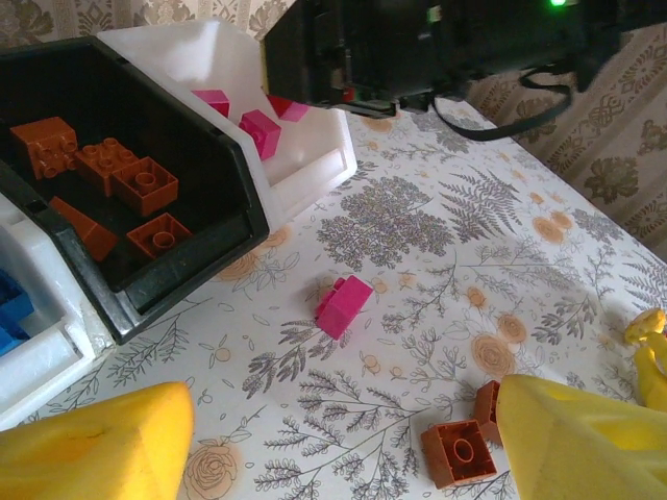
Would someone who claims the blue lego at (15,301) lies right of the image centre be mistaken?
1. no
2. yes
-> 2
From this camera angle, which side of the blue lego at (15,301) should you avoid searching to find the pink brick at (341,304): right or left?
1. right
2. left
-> 2
